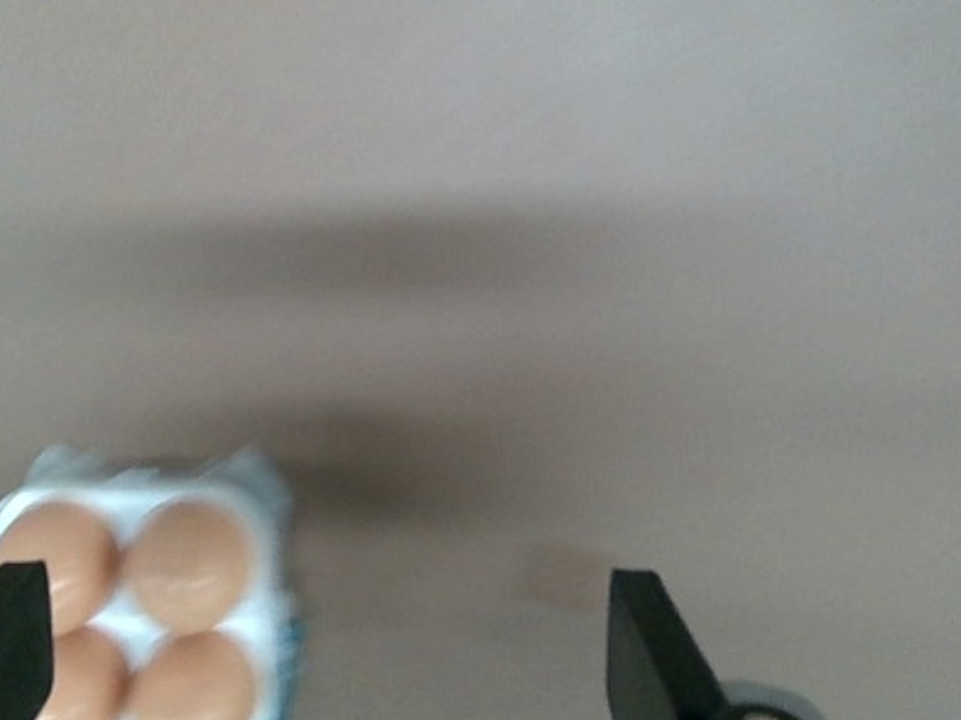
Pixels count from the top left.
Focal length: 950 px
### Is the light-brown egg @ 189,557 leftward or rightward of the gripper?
left

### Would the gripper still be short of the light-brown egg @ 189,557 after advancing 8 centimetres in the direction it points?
yes

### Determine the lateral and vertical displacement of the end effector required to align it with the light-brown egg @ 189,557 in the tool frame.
left 5.6 centimetres and down 5.7 centimetres

